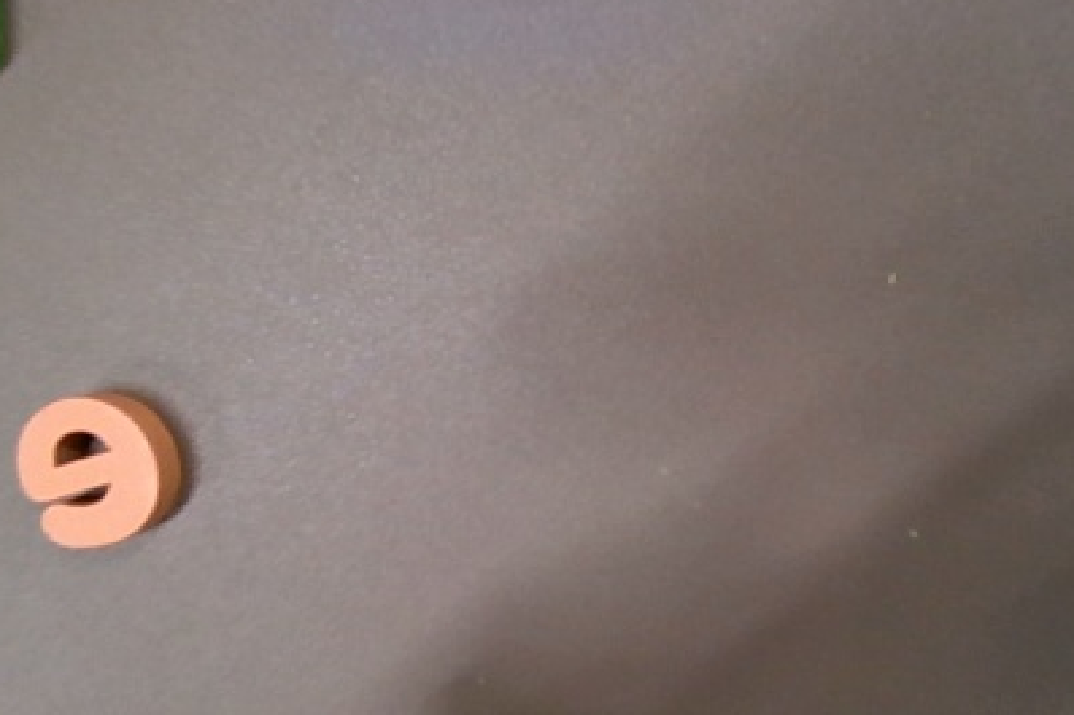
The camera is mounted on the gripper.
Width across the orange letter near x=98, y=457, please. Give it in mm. Around 27 millimetres, I'd say.
